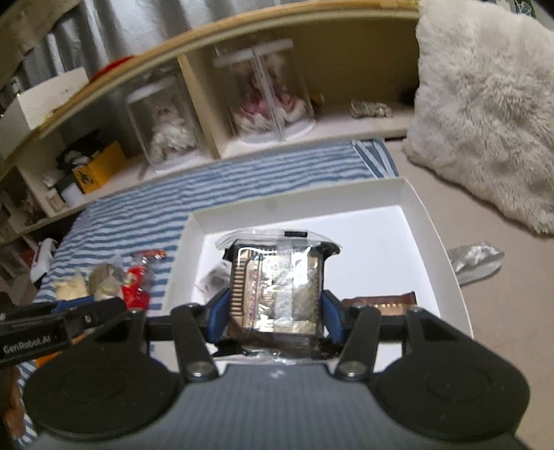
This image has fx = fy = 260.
**Question:** What distance is the spot at x=425, y=357 from the camera at (m)?
**Answer:** 0.055 m

**Question:** Between the spot at x=82, y=156 and the spot at x=176, y=39, what's closest to the camera?
**Answer:** the spot at x=176, y=39

**Question:** Checking: how far is the spot at x=113, y=56 from my camera right now (m)?
**Answer:** 0.573 m

